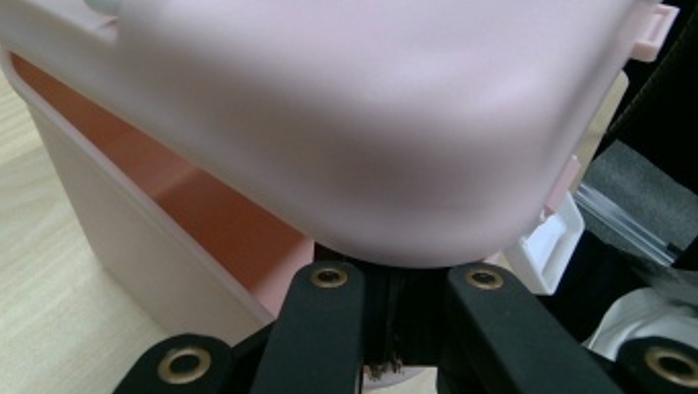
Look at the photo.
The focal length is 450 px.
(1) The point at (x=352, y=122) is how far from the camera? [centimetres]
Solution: approx. 8.1 cm
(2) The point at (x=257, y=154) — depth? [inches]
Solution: approx. 3.1 in
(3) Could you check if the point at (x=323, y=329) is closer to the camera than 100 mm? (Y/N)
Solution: Y
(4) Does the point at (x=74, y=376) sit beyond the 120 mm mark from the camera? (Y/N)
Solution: Y
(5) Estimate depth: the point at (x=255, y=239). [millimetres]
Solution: approx. 255 mm
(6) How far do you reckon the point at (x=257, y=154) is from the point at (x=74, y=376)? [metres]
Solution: approx. 0.179 m
